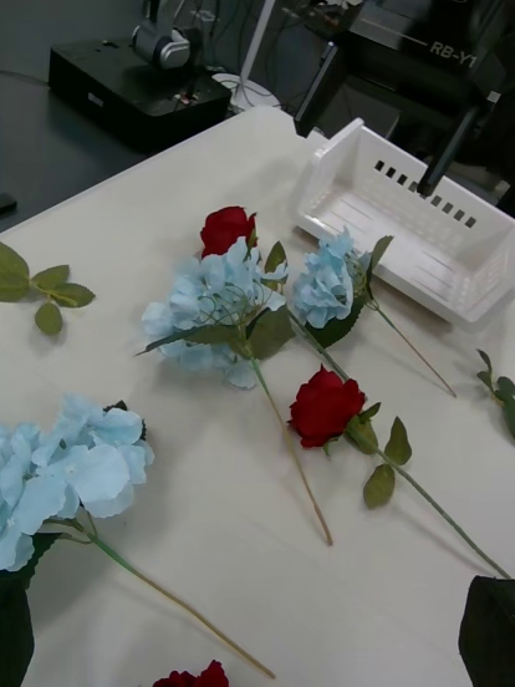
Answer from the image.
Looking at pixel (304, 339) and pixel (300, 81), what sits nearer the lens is pixel (304, 339).
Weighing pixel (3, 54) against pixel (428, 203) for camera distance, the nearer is pixel (428, 203).
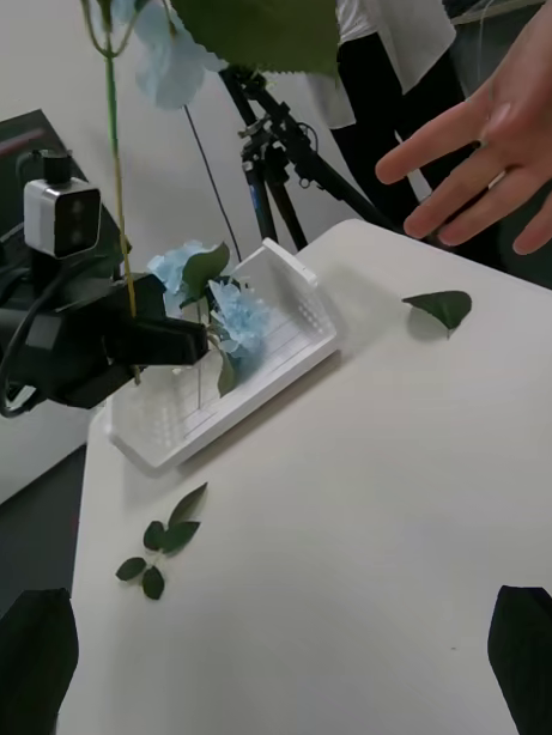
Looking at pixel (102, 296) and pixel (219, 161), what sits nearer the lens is pixel (102, 296).
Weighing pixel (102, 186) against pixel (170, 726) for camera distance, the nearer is pixel (170, 726).
